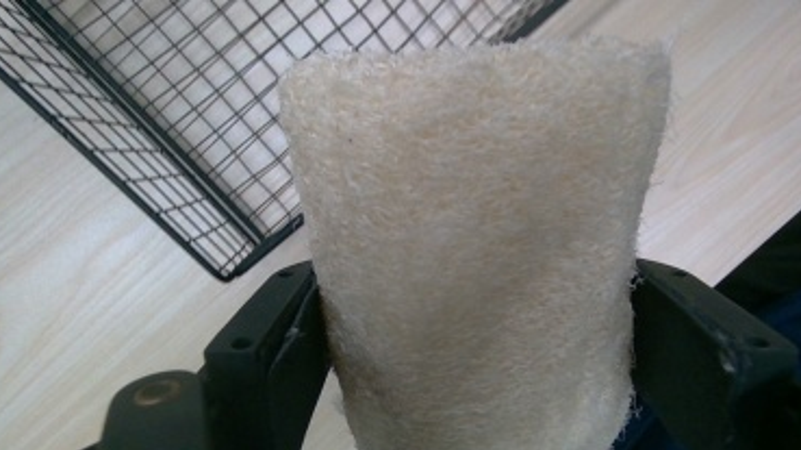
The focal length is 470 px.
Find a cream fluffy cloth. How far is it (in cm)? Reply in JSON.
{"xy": [474, 153], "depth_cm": 5.9}
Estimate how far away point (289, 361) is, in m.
0.07
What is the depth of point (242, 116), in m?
0.22
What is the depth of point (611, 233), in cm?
6.9
